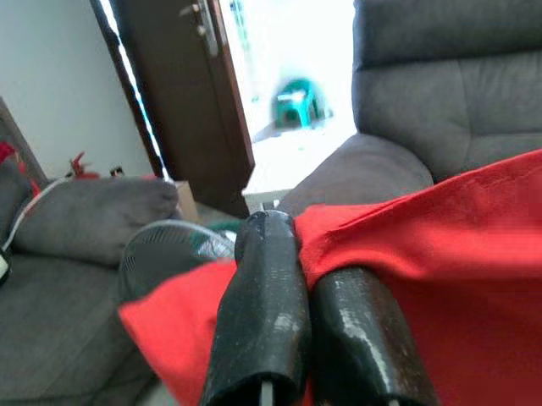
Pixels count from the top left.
**Question:** Tell which is farther away: pixel column 260, row 200 or pixel column 503, row 117.
**Answer:** pixel column 260, row 200

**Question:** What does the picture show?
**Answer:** A gripper with two black fingers is at a red cloth in a room with grey sofas and a brown door.

**Question:** depth of pixel column 362, row 155
**Answer:** 821 mm

**Question:** Judge whether the red fabric at column 439, row 255 lies more than 130 mm away from the camera. (yes/no)
**Answer:** no

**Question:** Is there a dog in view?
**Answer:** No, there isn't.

**Question:** Identify the one closer to the camera: pixel column 241, row 129 or pixel column 138, row 205.
**Answer:** pixel column 138, row 205

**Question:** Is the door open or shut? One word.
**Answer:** Open

